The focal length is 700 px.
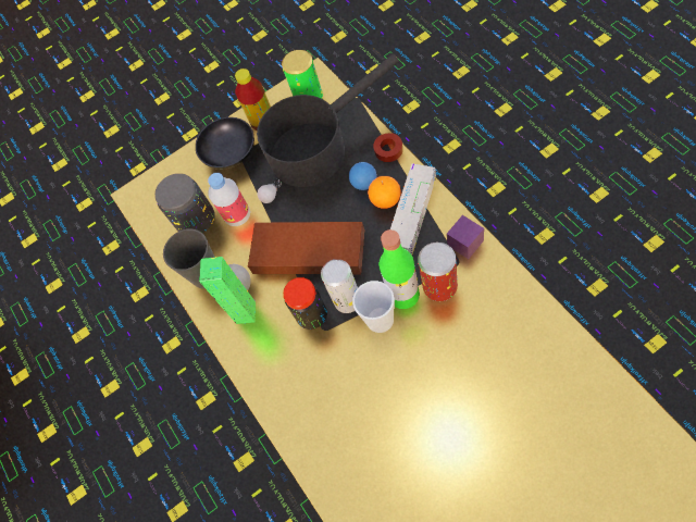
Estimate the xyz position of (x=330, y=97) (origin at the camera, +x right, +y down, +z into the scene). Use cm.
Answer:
(-4.0, -36.8, 157.6)

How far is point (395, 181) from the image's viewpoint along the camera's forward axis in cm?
139.3

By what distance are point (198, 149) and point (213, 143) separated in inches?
1.74

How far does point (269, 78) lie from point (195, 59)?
13.56 inches

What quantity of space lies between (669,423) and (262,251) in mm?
791

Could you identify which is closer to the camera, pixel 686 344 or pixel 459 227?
pixel 459 227

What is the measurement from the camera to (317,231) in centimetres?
138.4

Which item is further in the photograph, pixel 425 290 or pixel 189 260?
pixel 189 260

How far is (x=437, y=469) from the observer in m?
1.184

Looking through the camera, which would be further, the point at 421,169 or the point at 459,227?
the point at 421,169

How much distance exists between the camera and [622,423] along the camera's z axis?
1.166 meters

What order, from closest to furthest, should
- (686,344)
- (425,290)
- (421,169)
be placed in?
(425,290) → (421,169) → (686,344)

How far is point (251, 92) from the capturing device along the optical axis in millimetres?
1464

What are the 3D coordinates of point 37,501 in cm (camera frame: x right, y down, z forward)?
(-93.4, 72.4, 212.1)

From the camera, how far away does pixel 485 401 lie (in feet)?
4.001

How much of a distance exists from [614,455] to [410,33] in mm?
1965

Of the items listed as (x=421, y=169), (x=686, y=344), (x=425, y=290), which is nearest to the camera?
(x=425, y=290)

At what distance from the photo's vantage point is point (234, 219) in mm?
1440

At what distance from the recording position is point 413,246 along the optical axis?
1.361m

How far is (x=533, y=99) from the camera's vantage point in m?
2.463

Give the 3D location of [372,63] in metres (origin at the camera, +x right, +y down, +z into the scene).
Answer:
(0.093, -0.749, 2.657)

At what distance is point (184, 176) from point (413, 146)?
48.09 inches

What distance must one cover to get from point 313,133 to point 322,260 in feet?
1.089
